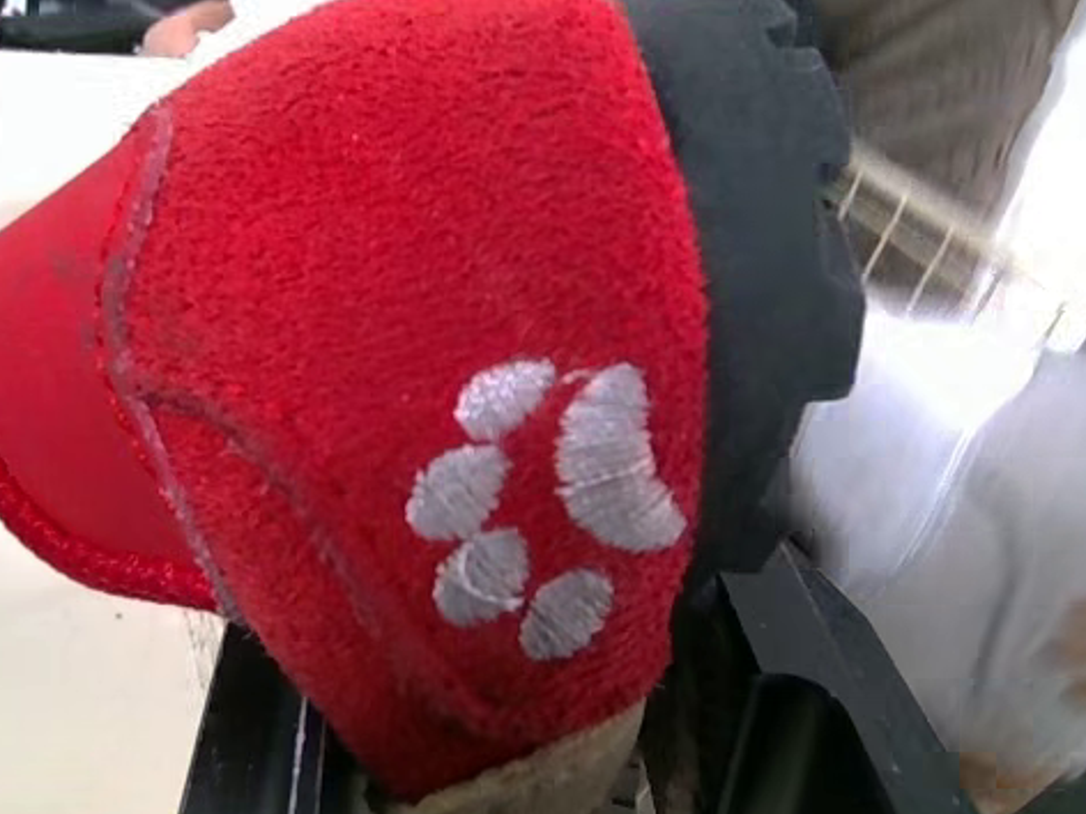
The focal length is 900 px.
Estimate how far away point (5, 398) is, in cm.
6.3
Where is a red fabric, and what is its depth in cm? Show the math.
Location: (205, 364)
Edge pixels: (218, 66), (515, 757)
Apparent size = sqrt((515 - 218)**2 + (757 - 66)**2) = 752 px
Real size ~ 4.9 cm
Distance from the camera = focal length * real size / apparent size = 900 * 4.9 / 752 = 5.9 cm
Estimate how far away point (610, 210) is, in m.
0.053
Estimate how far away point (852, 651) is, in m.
0.065
